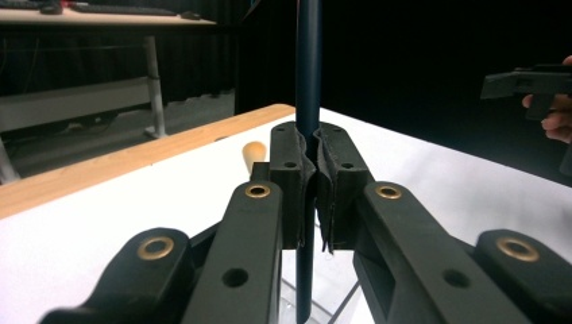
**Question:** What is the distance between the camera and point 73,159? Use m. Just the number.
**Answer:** 1.547

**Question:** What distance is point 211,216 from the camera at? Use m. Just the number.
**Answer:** 0.307

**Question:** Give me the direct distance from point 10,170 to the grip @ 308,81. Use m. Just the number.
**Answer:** 1.708

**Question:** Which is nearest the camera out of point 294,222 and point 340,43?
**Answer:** point 294,222

